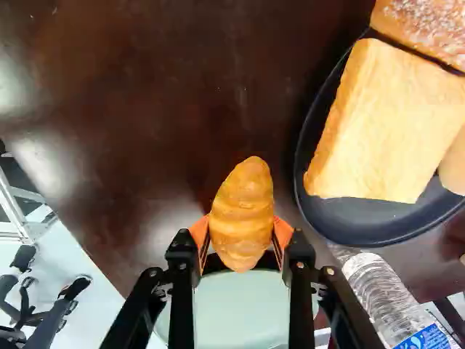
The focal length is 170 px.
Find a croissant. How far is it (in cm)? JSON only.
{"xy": [241, 214], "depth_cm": 15.5}
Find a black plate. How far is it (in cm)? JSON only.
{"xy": [354, 222], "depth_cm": 21.1}
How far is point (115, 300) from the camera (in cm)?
150.7
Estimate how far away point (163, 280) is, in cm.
11.6
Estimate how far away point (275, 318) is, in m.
0.306
